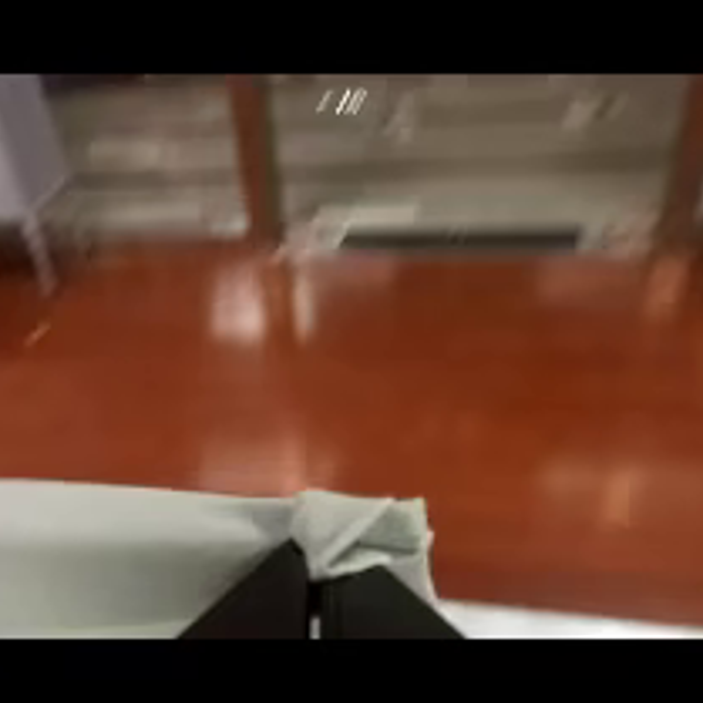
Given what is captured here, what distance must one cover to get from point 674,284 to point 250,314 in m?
0.724

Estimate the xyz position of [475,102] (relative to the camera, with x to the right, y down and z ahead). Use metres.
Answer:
(0.225, -0.452, 1.449)

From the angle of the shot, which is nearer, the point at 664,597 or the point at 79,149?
the point at 664,597

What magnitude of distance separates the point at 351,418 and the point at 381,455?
91 millimetres

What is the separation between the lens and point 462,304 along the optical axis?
1.340 m

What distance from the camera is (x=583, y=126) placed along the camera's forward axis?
4.676ft

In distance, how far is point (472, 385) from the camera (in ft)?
3.786

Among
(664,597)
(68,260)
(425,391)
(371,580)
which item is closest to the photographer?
(371,580)

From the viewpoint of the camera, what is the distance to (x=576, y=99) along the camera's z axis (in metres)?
1.406

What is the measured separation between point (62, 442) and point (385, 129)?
845 millimetres

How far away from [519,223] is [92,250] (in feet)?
2.901

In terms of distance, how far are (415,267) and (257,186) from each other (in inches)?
15.56

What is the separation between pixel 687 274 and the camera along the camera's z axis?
1367 mm

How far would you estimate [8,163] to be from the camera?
1588mm

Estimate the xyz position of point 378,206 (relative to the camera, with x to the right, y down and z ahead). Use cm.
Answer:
(5.4, -29.6, 160.6)

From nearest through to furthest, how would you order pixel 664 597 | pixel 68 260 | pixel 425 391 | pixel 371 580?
pixel 371 580, pixel 664 597, pixel 425 391, pixel 68 260

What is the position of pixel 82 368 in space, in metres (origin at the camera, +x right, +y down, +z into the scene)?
(-0.453, 0.028, 1.276)

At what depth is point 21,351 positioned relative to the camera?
1.335 meters

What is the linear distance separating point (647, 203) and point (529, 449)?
0.665 m

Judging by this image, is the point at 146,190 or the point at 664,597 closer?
the point at 664,597

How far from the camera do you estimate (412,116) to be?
1490 millimetres

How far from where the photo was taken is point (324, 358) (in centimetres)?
124.0

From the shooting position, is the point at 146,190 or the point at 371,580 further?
the point at 146,190
